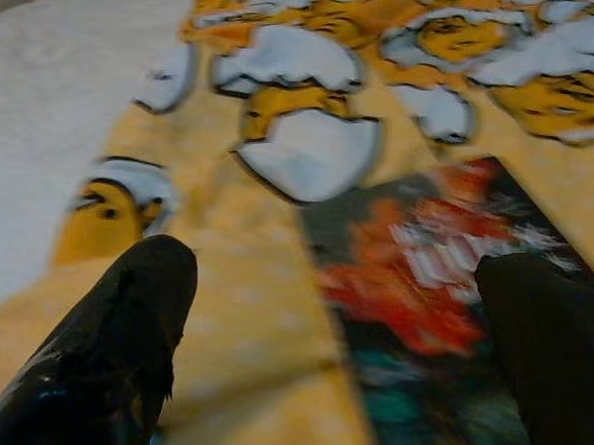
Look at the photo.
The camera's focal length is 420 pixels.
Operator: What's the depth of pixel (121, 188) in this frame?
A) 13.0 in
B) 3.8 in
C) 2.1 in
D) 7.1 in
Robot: A)
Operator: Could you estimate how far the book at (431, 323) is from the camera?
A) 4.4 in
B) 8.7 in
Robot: B)
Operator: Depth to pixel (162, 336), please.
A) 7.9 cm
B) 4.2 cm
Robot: A)
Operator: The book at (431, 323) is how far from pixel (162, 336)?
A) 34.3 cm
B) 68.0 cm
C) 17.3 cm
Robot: C)
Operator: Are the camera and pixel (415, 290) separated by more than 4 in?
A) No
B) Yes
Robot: B)
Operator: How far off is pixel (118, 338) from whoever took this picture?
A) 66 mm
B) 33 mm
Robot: A)
